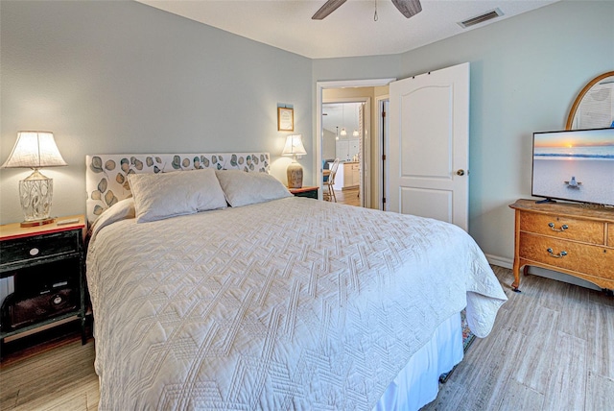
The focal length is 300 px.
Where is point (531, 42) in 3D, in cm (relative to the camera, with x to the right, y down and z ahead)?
(214, -155, 285)

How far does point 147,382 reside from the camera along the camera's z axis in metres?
0.67

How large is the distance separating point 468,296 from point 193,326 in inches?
61.4

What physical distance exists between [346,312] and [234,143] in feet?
8.89

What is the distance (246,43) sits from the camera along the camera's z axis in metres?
3.30

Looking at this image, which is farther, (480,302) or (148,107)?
(148,107)

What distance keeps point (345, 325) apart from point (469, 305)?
3.90 ft

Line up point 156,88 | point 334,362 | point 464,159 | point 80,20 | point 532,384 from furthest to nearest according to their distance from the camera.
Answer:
point 464,159 > point 156,88 > point 80,20 > point 532,384 > point 334,362

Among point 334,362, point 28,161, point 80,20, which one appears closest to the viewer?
point 334,362

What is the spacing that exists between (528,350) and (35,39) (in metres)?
3.83

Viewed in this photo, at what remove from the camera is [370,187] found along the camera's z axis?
18.5ft

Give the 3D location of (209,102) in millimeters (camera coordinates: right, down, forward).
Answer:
(-986, -1044, 3029)

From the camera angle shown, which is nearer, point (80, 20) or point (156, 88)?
point (80, 20)

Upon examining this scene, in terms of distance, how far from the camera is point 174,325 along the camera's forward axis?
0.80 metres

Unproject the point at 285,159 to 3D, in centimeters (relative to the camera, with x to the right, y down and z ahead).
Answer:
(-28, -58, 382)

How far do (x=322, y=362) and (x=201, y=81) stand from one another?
2916 millimetres

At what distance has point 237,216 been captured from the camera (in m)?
2.06

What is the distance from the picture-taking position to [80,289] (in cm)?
201

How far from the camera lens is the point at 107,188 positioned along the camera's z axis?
238 centimetres

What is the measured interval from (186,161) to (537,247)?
3.18m

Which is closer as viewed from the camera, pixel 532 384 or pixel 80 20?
pixel 532 384

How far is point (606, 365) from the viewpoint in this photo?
166 centimetres

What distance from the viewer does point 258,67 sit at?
344cm
